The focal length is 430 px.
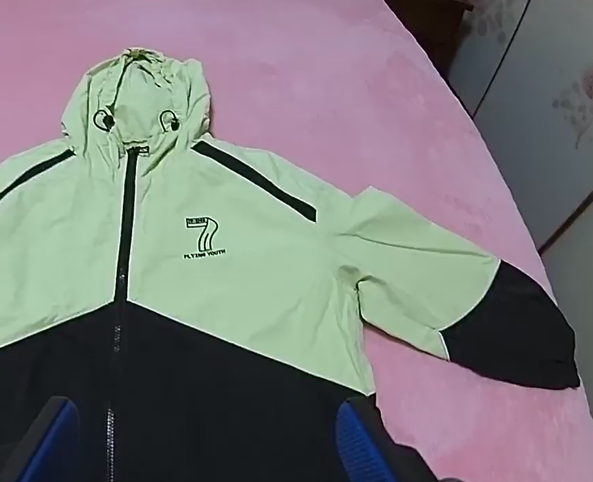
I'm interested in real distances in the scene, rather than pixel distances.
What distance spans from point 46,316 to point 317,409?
0.308 metres

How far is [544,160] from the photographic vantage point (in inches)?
51.40

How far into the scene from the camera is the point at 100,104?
58.3cm

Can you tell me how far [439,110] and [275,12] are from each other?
46.2cm

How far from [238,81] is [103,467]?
2.124 feet

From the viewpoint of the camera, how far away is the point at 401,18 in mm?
1523

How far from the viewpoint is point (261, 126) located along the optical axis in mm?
653

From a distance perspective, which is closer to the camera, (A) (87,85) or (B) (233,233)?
(B) (233,233)

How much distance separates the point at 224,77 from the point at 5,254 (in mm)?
491

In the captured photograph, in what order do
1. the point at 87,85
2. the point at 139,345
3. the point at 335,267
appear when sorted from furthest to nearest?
the point at 87,85, the point at 335,267, the point at 139,345

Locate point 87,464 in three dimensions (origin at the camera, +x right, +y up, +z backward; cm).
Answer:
(-18.5, -20.4, -31.1)

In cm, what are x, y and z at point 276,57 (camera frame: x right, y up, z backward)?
(-2.7, 36.9, -79.8)

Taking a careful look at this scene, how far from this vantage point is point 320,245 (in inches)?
20.23

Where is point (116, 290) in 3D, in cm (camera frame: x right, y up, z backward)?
(-20.3, -5.5, -44.5)

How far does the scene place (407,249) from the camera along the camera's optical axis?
0.554m

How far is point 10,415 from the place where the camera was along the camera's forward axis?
12.41 inches

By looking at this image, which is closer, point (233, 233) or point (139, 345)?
point (139, 345)

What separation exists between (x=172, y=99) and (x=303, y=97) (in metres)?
0.233

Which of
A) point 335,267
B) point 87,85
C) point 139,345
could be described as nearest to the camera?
point 139,345

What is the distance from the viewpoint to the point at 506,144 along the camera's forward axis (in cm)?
151.5

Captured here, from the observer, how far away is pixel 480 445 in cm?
41.3

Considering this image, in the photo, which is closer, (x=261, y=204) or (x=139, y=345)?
(x=139, y=345)

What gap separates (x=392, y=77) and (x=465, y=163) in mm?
257
